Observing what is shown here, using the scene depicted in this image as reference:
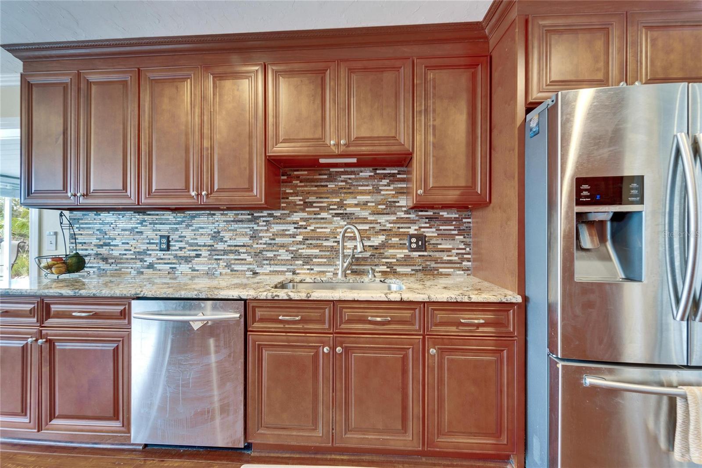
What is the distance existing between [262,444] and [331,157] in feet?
5.62

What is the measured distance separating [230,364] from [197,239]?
3.56 feet

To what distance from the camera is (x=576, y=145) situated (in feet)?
3.97

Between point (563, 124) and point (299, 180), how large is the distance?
160 cm

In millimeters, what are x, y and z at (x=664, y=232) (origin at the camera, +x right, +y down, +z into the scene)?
(1228, -8, 1144)

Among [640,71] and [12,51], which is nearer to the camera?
[640,71]

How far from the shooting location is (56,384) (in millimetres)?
1636

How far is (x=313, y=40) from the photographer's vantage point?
1.80 m

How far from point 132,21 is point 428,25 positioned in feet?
5.76

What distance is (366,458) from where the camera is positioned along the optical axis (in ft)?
5.15

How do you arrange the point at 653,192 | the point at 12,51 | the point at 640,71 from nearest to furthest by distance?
the point at 653,192 → the point at 640,71 → the point at 12,51

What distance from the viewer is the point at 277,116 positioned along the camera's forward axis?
1848 millimetres

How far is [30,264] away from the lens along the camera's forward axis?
97.6 inches

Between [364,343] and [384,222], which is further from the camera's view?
[384,222]

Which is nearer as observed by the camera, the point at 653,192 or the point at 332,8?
the point at 653,192

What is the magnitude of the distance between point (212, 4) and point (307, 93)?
66cm

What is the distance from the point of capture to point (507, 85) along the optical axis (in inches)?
61.4

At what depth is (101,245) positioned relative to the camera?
2.28 m

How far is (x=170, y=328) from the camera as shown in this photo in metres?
1.56

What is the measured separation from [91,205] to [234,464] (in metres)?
1.84

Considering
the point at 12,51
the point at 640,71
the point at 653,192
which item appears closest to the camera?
the point at 653,192

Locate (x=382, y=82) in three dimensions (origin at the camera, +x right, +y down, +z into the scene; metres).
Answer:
(0.20, -0.93, 1.79)

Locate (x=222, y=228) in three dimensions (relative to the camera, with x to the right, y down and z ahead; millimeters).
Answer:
(-977, -42, 2223)
